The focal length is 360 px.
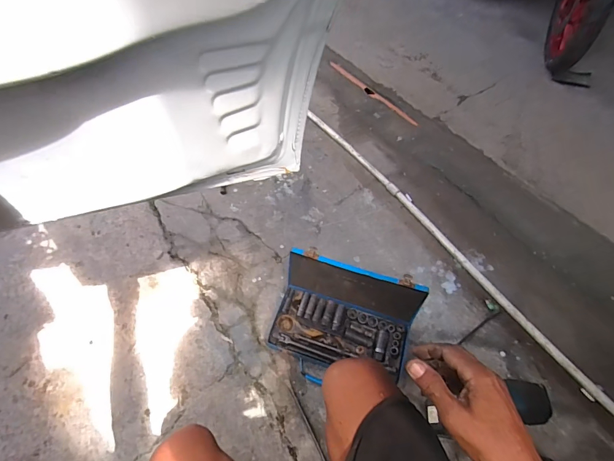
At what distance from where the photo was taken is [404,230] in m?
1.012

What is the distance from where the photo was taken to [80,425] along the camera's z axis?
0.736 meters

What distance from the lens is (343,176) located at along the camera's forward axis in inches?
44.68

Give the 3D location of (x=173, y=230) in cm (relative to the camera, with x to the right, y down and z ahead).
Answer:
(-37.7, 0.1, 100.5)

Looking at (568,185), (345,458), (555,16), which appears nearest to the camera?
(345,458)

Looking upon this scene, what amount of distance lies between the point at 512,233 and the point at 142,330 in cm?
102.8

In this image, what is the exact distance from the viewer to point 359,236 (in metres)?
1.008

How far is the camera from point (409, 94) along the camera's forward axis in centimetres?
136.1

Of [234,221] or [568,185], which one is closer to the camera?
[234,221]

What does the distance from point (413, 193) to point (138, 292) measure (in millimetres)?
831

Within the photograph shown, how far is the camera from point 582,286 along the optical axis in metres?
0.920

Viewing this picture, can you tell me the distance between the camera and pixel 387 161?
3.854ft

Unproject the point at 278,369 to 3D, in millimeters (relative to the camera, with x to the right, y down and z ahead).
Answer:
(-64, 310, 794)

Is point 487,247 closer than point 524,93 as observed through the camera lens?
Yes

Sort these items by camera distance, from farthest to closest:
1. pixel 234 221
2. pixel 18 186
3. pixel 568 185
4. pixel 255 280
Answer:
pixel 568 185
pixel 234 221
pixel 255 280
pixel 18 186

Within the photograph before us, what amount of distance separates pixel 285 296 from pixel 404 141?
2.274 ft

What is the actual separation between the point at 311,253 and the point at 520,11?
1.574 meters

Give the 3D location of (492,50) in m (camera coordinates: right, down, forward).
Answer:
(0.739, -0.715, 1.416)

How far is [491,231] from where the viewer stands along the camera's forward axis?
101.4 cm

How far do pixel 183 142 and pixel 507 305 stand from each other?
0.846 m

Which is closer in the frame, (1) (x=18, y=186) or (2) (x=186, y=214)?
(1) (x=18, y=186)

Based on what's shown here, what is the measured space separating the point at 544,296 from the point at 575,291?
0.067 metres

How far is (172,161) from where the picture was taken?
33.5cm
